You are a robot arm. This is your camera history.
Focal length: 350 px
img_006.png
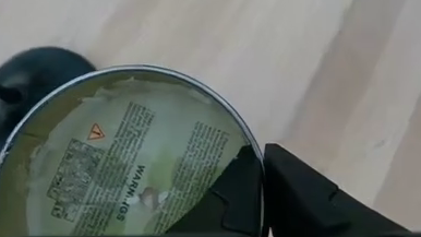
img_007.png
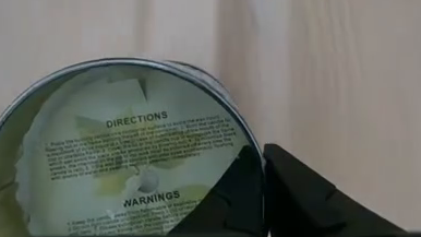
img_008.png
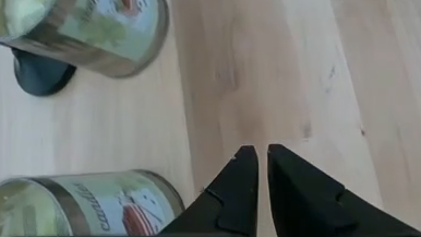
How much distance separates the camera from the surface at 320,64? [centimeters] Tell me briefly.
Depth: 34 centimetres.

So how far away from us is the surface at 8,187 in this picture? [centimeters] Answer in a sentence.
It's about 17 centimetres away.

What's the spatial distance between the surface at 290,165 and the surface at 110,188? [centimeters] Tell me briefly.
Around 12 centimetres, point to point.

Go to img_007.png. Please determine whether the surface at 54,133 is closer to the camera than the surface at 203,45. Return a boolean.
True

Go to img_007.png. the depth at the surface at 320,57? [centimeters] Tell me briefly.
About 22 centimetres.

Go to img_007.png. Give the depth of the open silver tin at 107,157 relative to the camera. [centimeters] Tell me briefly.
Roughly 12 centimetres from the viewpoint.

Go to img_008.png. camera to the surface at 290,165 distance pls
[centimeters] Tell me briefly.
About 9 centimetres from the camera.

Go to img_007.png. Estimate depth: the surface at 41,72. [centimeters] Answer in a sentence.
It's about 20 centimetres away.

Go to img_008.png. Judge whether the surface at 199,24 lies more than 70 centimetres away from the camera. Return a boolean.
False

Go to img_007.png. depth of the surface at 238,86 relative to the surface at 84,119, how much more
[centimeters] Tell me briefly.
Roughly 10 centimetres.

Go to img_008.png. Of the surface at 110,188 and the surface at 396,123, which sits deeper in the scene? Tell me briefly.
Probably the surface at 396,123.

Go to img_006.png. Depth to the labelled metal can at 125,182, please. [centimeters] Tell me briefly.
Roughly 12 centimetres from the viewpoint.

